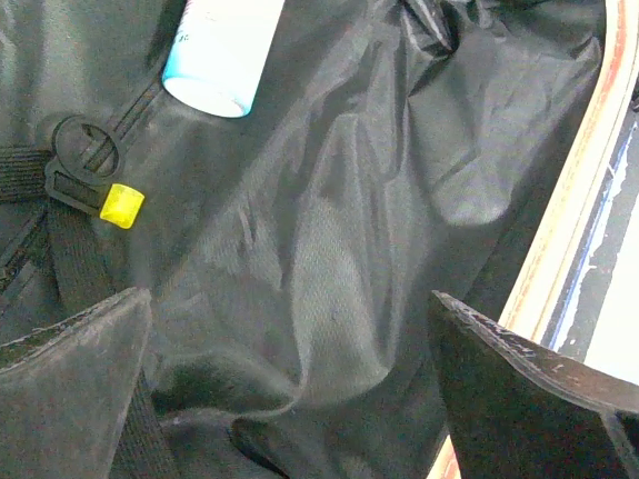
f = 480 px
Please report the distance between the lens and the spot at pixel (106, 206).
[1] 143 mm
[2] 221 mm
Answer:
2
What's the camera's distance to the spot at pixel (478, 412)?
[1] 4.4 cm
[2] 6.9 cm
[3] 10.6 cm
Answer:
3
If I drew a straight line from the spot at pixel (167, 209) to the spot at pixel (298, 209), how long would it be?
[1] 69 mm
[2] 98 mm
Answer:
1
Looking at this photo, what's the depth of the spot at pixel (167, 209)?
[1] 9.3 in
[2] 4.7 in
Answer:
1
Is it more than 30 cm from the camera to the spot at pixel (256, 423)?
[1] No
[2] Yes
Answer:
1
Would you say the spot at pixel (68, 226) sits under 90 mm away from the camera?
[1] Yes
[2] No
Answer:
2
